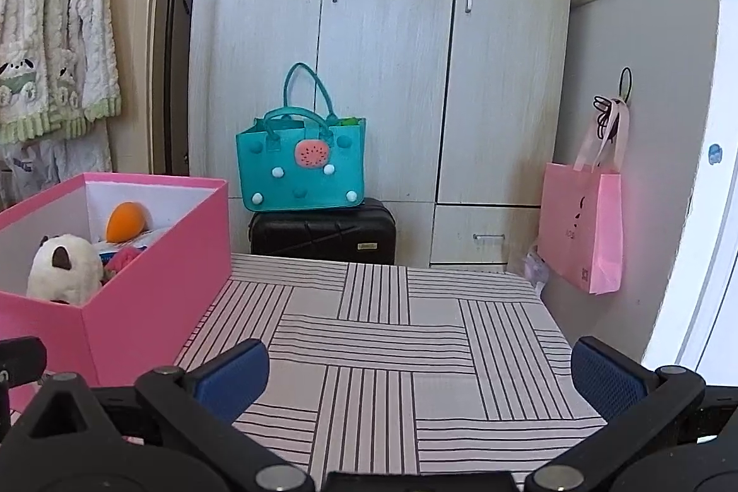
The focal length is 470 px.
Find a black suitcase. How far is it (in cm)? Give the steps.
Location: (360, 233)
Opposite edges: (250, 224), (395, 232)
Size in pixels = √((395 - 250)² + (232 - 224)²) = 145 px
Actual size ≈ 35.2 cm
Depth = focal length · actual size / size in pixels = 470 · 35.2 / 145 = 114.1 cm
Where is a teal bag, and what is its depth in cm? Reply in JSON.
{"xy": [307, 162], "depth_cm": 105.9}
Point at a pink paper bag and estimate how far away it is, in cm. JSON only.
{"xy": [581, 196], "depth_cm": 104.5}
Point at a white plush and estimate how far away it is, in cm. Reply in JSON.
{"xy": [65, 273], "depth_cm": 30.2}
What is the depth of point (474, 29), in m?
1.20
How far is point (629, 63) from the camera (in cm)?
96.4
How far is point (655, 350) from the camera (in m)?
0.85
